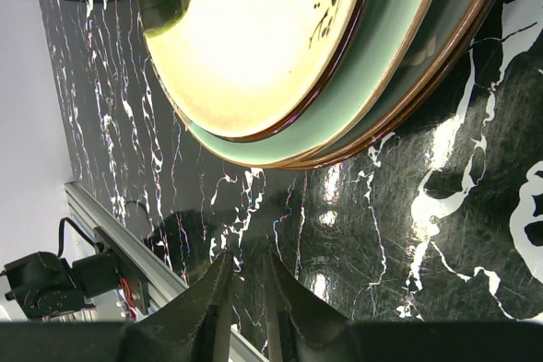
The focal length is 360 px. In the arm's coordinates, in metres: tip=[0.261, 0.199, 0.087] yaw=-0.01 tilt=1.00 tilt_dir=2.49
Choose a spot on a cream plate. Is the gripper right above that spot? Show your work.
Cream plate: pixel (249, 51)
Where the gripper would land: (360, 216)
Gap right in the picture ≈ -0.034 m
Gap up in the picture ≈ 0.083 m
Picture right, in the arm's axes = (cos(yaw), sin(yaw)) = (cos(-0.01), sin(-0.01)) = (1.000, -0.010)
Picture up, in the arm's axes = (-sin(yaw), cos(yaw)) = (0.010, 1.000)
Move = gap right × picture right + gap up × picture up = -0.034 × (1.000, -0.010) + 0.083 × (0.010, 1.000) = (-0.033, 0.083) m
New position = tip + move = (0.261, 0.199) + (-0.033, 0.083) = (0.228, 0.282) m
Distance to move = √((-0.033)² + 0.083²) = 0.089 m
Lined up (within 0.02 m)? 0.089 ≥ 0.02, so no
